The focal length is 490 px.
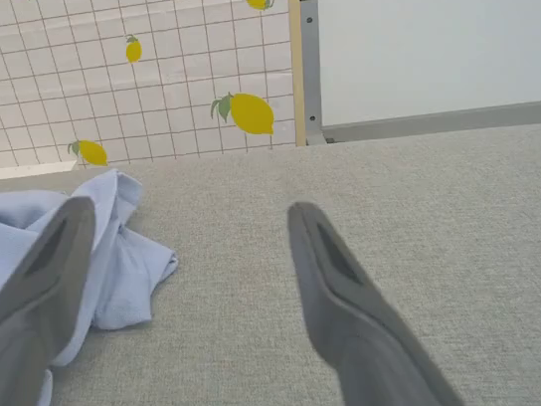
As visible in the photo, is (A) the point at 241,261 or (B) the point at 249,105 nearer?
(A) the point at 241,261

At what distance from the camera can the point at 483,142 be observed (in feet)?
1.384

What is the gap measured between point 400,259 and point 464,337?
58mm

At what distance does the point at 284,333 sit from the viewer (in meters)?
0.249

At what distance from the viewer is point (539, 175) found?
369 mm

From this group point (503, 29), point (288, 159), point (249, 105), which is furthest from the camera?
point (503, 29)

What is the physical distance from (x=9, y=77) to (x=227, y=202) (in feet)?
2.177

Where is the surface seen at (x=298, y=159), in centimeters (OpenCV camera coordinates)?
(2.2, -3.6, 41.3)

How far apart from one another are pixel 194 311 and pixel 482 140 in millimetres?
285

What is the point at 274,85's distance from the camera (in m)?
0.841

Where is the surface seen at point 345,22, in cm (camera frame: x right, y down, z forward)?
(14.2, -34.5, 95.9)

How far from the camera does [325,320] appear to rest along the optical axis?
3.55 inches

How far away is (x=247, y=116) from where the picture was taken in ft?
2.858

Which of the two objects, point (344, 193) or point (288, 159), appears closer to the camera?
point (344, 193)

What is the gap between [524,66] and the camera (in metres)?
1.033

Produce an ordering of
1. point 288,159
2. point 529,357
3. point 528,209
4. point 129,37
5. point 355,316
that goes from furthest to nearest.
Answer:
point 129,37 > point 288,159 > point 528,209 > point 529,357 > point 355,316

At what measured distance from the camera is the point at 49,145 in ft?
2.887

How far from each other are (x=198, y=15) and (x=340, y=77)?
1.171 feet

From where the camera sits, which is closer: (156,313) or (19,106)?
(156,313)

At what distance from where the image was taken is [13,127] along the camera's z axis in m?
0.855

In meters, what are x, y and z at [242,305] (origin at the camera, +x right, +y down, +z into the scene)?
(-0.016, 0.055, 0.266)

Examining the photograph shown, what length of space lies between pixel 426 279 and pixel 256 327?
94 millimetres

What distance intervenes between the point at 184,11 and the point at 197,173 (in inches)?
18.54
